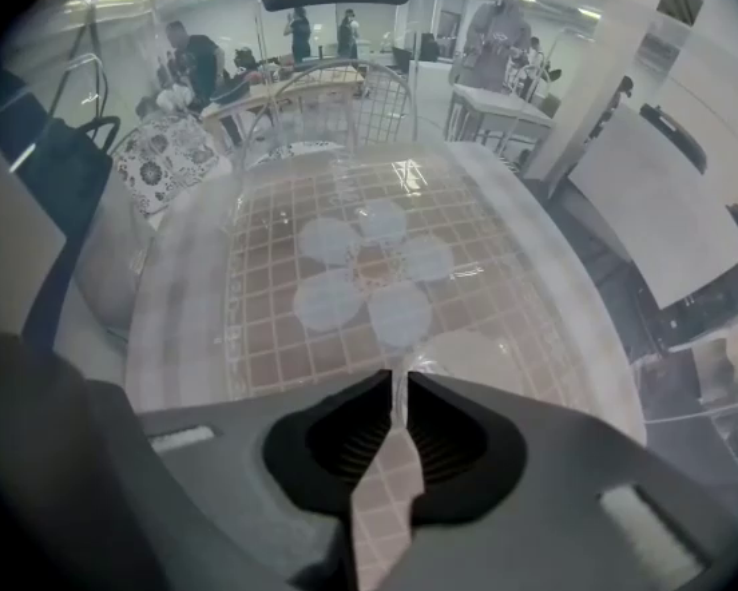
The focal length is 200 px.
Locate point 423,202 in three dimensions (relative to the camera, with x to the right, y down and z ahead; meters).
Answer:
(0.069, -0.121, 0.237)

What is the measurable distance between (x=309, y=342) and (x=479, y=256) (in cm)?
20.1

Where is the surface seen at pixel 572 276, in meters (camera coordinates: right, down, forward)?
(0.269, -0.019, 0.187)

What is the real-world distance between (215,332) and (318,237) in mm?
150

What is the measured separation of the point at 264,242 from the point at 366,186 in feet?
0.497

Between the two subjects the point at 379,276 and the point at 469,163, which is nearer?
the point at 379,276

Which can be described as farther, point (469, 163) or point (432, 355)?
point (469, 163)

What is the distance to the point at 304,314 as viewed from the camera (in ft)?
0.625

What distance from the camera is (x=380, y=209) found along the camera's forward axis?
0.234 m

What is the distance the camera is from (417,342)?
6.91 inches

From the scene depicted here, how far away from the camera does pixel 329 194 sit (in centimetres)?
24.6

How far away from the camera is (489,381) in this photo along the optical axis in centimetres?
15.8

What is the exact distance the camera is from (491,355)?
0.166 metres

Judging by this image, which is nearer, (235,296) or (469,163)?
(235,296)

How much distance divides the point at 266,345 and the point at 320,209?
168mm

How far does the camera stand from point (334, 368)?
0.564 feet

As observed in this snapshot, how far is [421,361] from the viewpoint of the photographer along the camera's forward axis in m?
0.170
